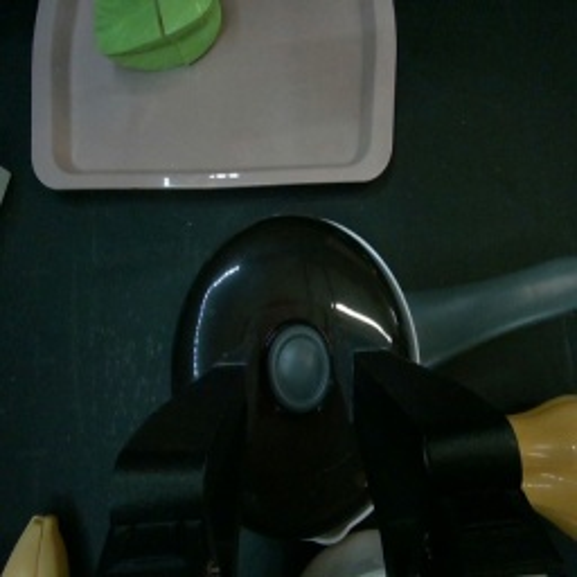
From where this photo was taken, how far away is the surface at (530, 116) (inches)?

It's about 8.5 inches away.

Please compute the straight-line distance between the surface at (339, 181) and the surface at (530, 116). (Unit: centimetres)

My estimate is 12.6 centimetres.

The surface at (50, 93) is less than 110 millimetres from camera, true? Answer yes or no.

no

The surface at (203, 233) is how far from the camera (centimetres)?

I'd say 21.0 centimetres.

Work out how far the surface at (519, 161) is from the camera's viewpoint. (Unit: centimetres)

Approximately 21.3 centimetres.

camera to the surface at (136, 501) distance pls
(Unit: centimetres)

Looks like 6.9 centimetres.

